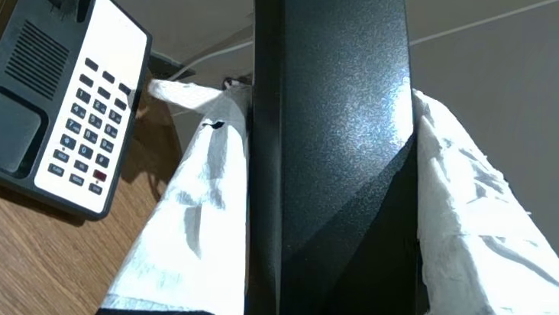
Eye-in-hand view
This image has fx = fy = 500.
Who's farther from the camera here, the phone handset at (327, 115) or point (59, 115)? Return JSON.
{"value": "point (59, 115)"}

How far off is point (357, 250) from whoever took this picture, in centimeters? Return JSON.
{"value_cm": 9.2}

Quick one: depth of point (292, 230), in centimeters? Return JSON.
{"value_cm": 9.1}

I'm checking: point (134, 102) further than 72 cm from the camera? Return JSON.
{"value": false}

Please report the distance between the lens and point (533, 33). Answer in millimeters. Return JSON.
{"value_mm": 905}

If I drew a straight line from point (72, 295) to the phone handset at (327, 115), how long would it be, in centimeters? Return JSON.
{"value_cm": 42.5}

